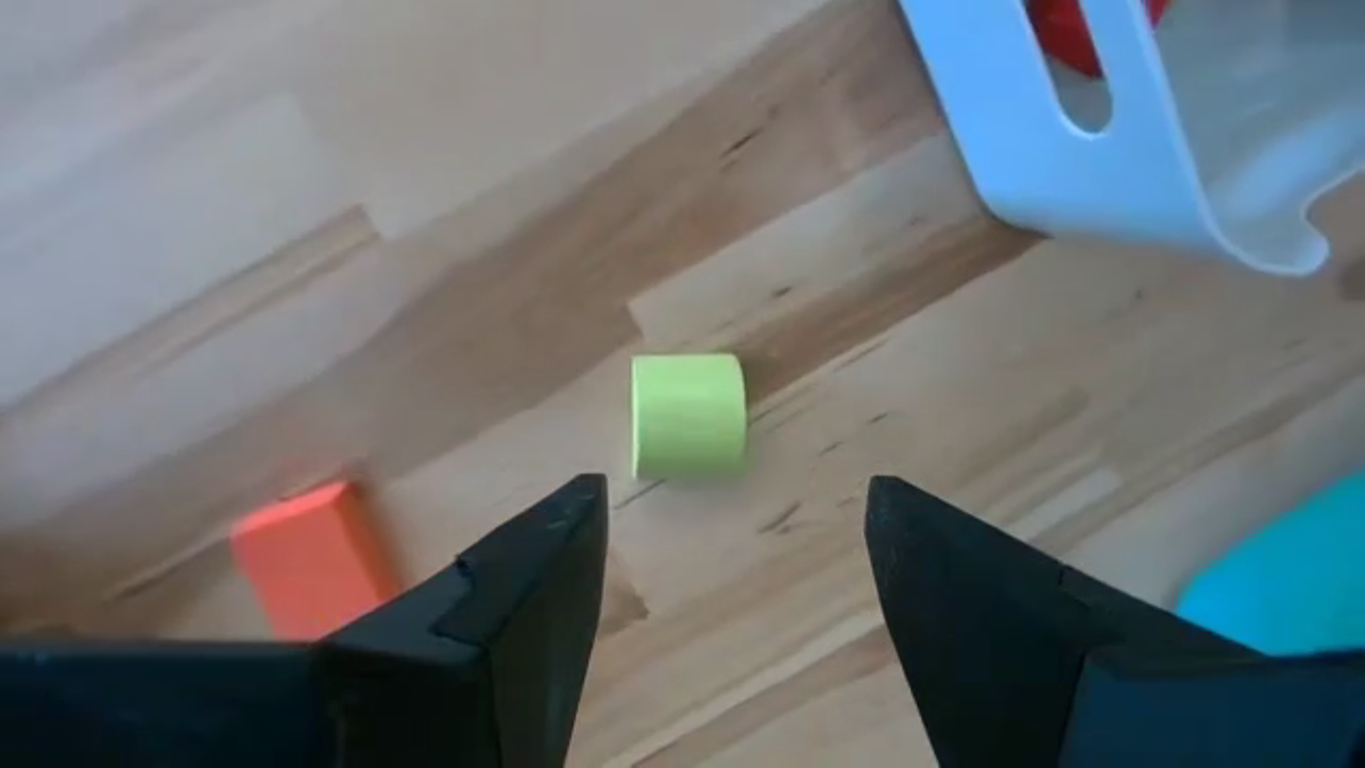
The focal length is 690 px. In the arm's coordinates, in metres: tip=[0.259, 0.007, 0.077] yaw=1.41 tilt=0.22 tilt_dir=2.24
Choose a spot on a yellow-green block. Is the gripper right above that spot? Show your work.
Yellow-green block: at (689, 408)
Where the gripper would land: (686, 411)
Offset right in the image ≈ 0.001 m
Offset up in the image ≈ 0.001 m
Image right, in the arm's axes = (cos(yaw), sin(yaw)) = (cos(1.41), sin(1.41)) = (0.160, 0.987)
Image up, in the arm's axes = (-sin(yaw), cos(yaw)) = (-0.987, 0.160)
Move = offset right · image right + offset up · image up = 0.001 · (0.160, 0.987) + 0.001 · (-0.987, 0.160) = (-0.001, 0.001) m
Target = tip + move = (0.259, 0.007) + (-0.001, 0.001) = (0.258, 0.008) m
Distance to move = √((-0.001)² + 0.001²) = 0.001 m
Lined up (within 0.02 m)? 0.001 < 0.02, so yes
